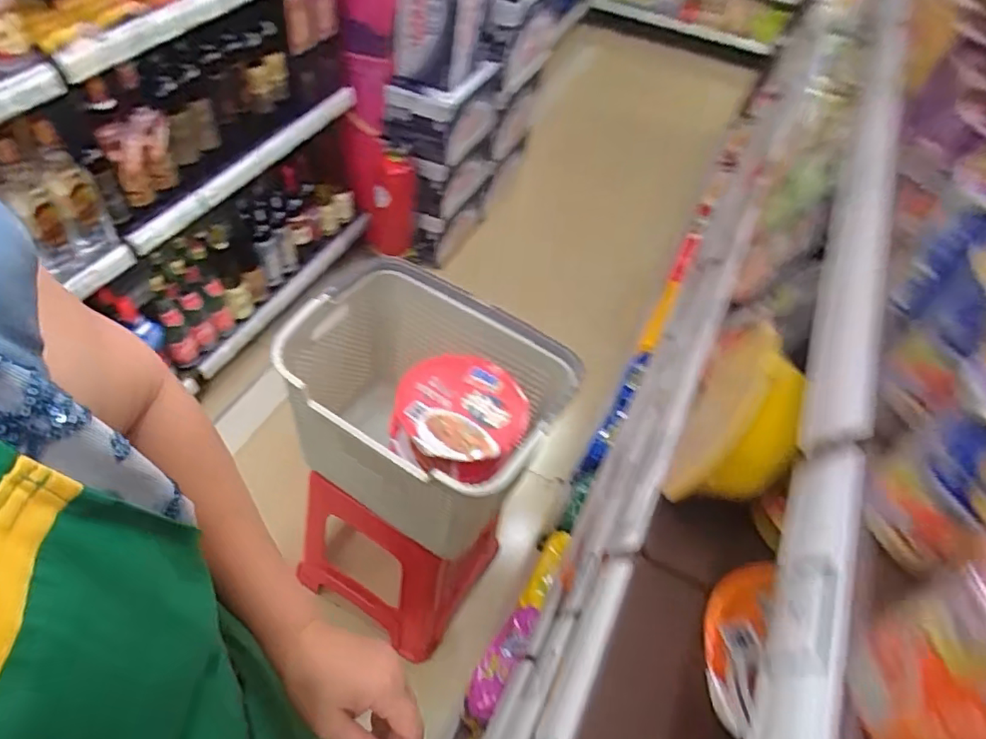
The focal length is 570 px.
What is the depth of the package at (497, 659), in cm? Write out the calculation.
Opposite edges: (529, 605), (468, 721)
Actual size ~ 25.2 cm
Size in the image = sqrt((529 - 468)**2 + (721 - 605)**2) = 131 px
Depth = focal length * actual size / size in the image = 570 * 25.2 / 131 = 109.6 cm
